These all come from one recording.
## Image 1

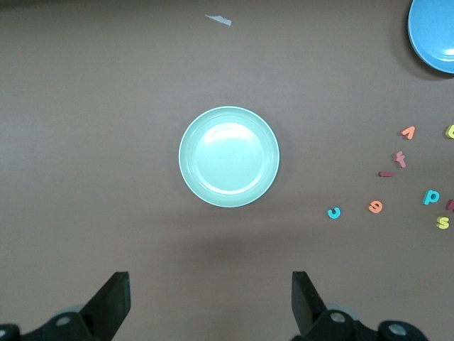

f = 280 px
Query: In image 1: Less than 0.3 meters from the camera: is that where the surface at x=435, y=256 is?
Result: No
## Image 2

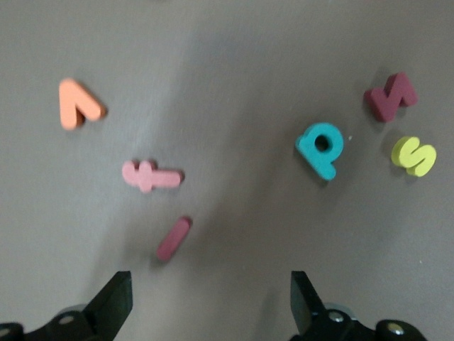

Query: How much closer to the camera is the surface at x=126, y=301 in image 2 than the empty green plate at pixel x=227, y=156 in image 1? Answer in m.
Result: 0.411 meters
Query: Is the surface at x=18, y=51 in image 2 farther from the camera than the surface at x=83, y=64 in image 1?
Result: No
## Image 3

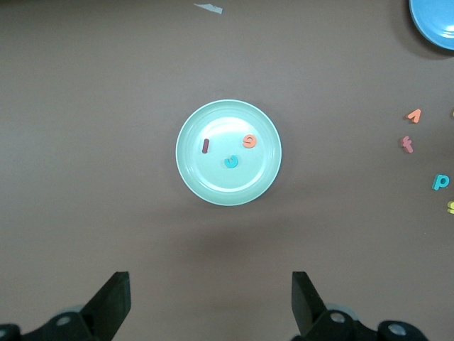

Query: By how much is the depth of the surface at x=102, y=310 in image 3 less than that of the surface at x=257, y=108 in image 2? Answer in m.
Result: 0.046 meters
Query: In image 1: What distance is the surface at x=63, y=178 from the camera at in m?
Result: ~0.574 meters
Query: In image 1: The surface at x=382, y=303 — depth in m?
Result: ~0.584 meters
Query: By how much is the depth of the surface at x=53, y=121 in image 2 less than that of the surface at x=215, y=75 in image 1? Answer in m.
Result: 0.390 meters
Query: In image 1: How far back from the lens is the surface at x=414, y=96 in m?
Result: ~0.541 meters
